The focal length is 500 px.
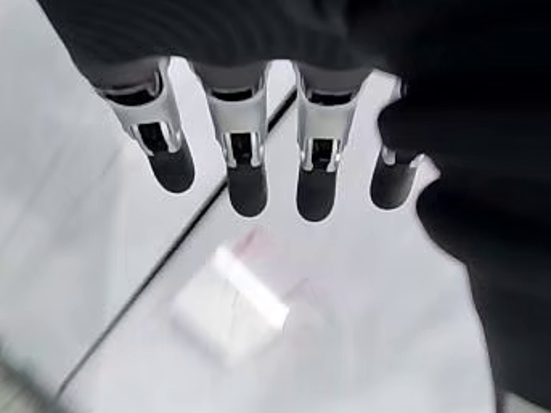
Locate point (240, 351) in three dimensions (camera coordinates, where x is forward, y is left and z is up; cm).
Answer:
(53.4, 3.9, -15.8)

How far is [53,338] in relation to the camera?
66.5 centimetres

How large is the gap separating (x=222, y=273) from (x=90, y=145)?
0.569 feet

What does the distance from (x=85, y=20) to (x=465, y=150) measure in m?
0.064

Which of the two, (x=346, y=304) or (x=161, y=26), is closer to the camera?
(x=161, y=26)

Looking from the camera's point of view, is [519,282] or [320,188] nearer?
[519,282]

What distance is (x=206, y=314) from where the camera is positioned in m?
0.531

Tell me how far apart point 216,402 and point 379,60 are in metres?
0.590

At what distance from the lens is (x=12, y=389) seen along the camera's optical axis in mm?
614

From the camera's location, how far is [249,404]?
56.7cm

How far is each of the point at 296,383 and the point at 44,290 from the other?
345mm

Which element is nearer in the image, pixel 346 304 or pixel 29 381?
pixel 346 304

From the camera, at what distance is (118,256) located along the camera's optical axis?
1.805 ft

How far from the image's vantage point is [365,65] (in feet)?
0.280

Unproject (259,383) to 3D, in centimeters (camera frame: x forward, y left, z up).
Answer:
(54.4, 1.8, -19.9)

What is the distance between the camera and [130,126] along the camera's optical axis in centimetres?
14.2

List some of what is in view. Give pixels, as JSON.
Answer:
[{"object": "small pale plate", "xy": [235, 301]}]

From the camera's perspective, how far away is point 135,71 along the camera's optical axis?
110 mm
